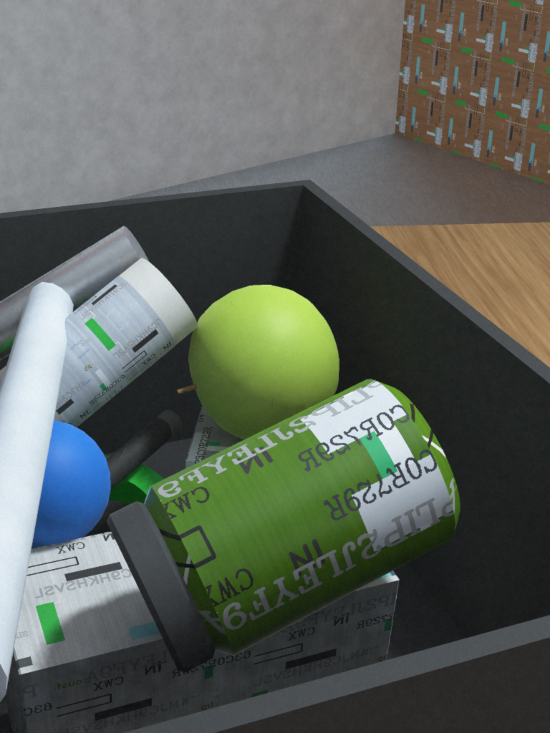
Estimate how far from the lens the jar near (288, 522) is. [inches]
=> 14.9
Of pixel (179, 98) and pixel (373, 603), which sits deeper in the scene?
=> pixel (179, 98)
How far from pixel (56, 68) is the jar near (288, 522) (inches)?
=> 109.0
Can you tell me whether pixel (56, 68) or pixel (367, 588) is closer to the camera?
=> pixel (367, 588)
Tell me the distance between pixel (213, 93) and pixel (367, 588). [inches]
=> 118.7
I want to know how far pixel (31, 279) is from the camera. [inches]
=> 24.8
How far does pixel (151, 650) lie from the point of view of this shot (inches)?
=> 16.7
